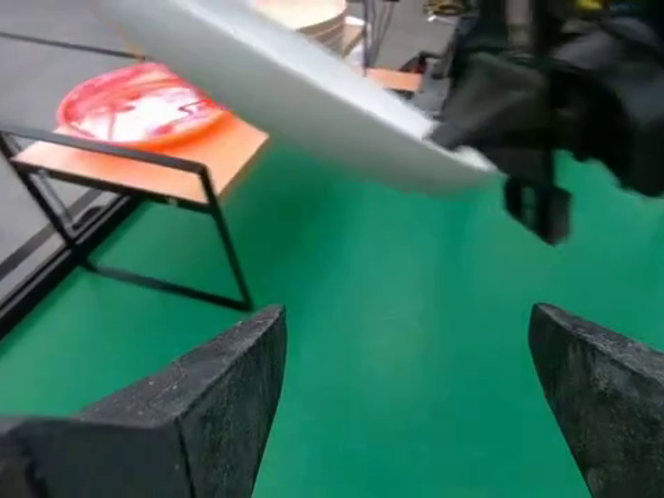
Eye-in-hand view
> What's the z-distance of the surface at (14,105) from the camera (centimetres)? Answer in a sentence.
Relative to the camera, the surface at (14,105) sits at a depth of 264.2 cm.
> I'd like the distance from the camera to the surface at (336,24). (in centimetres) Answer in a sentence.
The camera is separated from the surface at (336,24) by 50.6 cm.
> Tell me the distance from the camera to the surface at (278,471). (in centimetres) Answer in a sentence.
The surface at (278,471) appears at a camera distance of 35.7 cm.
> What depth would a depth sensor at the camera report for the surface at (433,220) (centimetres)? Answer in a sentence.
Along the camera's viewing axis, the surface at (433,220) is 55.8 cm out.
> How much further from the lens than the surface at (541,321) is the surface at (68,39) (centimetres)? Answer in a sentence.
Taking the surface at (541,321) as the reference, the surface at (68,39) is farther away by 320.5 cm.
